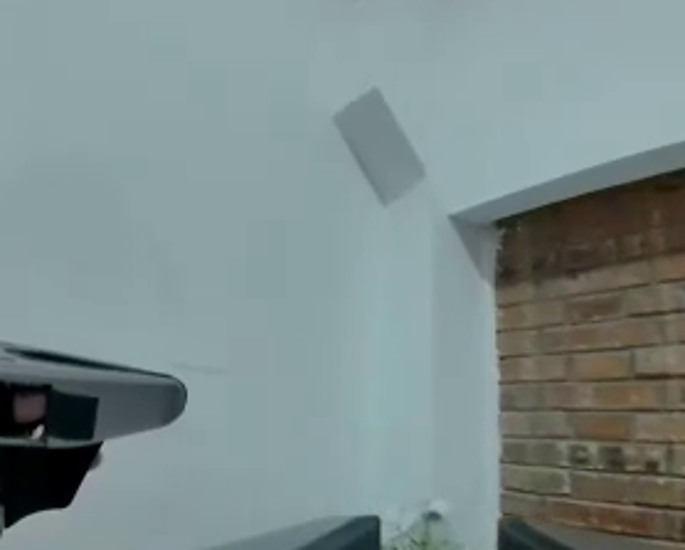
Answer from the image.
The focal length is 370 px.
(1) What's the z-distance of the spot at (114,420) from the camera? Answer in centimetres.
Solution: The spot at (114,420) sits about 17.0 centimetres away.
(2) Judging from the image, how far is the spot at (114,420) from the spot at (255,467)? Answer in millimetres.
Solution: Roughly 476 millimetres.
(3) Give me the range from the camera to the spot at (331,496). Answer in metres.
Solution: Approximately 0.632 metres.
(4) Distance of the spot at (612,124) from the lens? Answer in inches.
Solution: Estimated at 20.4 inches.
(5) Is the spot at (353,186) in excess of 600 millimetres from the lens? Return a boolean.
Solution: true
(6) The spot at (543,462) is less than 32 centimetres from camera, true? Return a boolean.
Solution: false
